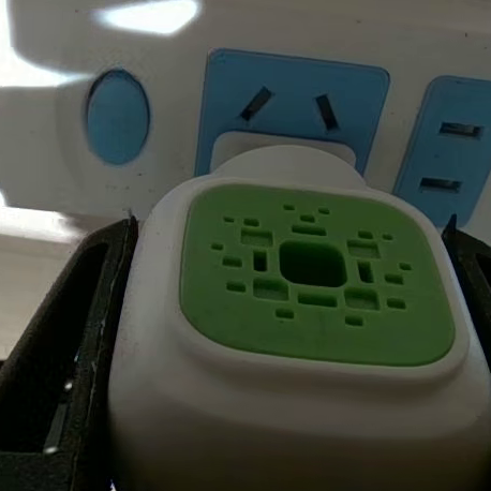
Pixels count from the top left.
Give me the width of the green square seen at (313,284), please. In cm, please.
about 3.4cm
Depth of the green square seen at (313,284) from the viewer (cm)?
about 9.5cm
